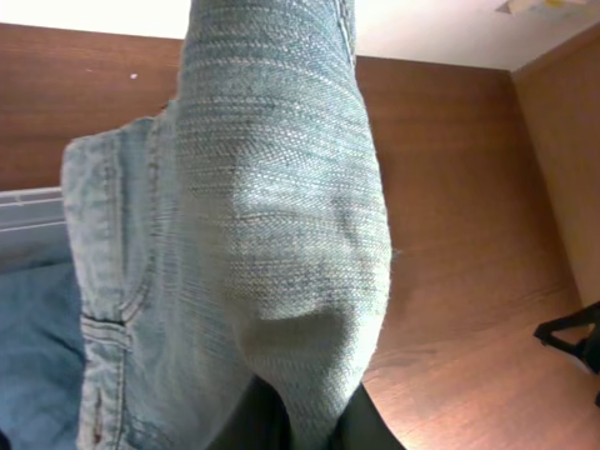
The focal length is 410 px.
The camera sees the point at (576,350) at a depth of 31.0 cm.
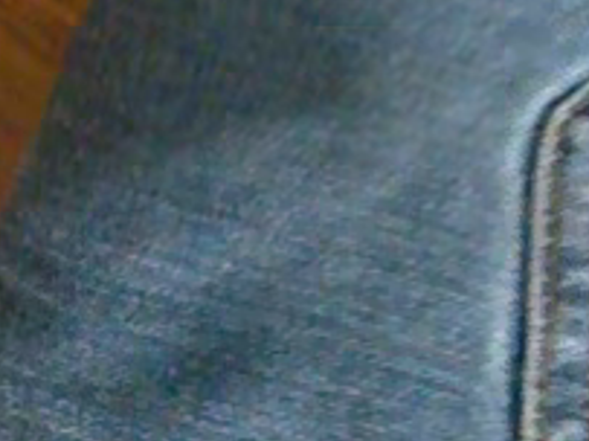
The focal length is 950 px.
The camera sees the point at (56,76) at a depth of 16.3 cm.
